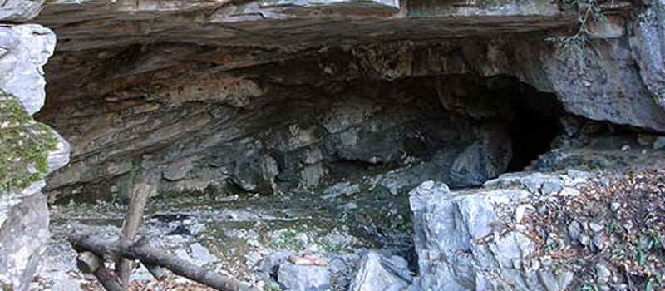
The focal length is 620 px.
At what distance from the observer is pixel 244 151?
34.5 feet

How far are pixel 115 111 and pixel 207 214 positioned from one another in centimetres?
195

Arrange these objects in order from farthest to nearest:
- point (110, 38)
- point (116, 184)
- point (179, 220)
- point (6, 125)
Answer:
point (116, 184) → point (179, 220) → point (110, 38) → point (6, 125)

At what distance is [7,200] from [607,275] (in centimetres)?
445

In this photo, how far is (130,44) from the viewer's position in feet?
21.9

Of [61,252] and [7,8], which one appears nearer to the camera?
[7,8]

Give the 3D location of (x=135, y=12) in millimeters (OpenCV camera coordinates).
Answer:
(-1607, -1079, 5020)

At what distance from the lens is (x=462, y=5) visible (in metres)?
6.02

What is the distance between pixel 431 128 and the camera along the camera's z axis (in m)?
10.7

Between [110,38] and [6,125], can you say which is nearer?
[6,125]

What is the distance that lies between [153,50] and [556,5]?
4380mm

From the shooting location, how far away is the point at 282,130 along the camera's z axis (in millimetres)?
10602

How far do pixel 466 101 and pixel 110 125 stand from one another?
547cm

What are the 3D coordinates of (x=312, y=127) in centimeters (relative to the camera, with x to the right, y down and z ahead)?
(-35, -31, 1062)

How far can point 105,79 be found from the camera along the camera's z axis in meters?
7.74

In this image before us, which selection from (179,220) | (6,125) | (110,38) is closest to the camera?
(6,125)

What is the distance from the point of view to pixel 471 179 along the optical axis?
10.0 meters

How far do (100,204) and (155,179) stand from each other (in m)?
0.93

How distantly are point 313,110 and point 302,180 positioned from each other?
1254 millimetres

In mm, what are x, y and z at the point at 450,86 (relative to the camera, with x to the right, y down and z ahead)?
(1853, -937, 9719)

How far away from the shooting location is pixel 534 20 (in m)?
6.37

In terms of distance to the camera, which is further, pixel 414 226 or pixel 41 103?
pixel 414 226

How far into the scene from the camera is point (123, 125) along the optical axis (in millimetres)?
8766
